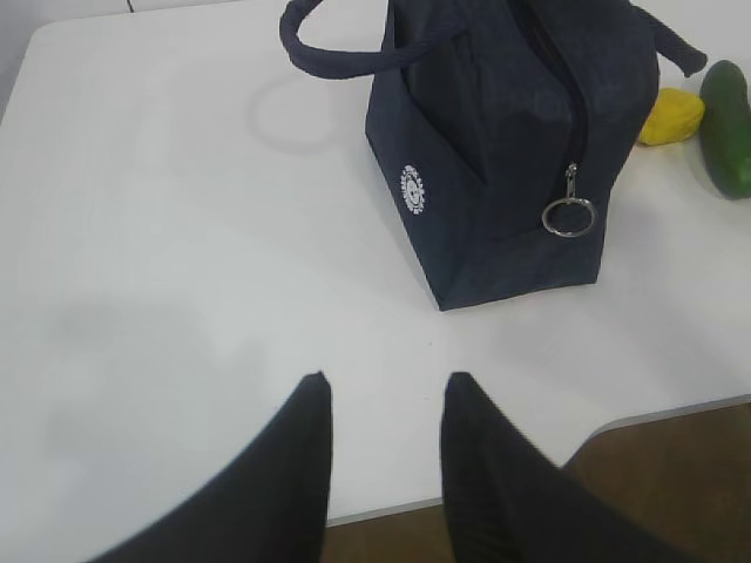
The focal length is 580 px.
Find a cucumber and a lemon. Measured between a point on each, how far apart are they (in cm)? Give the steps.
Cucumber: pixel (726, 112), depth ≈ 50.0 cm
Lemon: pixel (671, 114), depth ≈ 49.7 cm
Gap in the image plane ≈ 4.9 cm
Depth gap = 50.0 - 49.7 = 0.3 cm
Distance = √(gap in the image plane² + depth gap²) = √(4.9² + 0.3²) = 4.9 cm
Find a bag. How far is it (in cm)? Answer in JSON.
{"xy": [506, 142], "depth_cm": 29.5}
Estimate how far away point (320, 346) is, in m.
0.393
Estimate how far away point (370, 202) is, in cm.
47.6
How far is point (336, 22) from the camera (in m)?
0.647
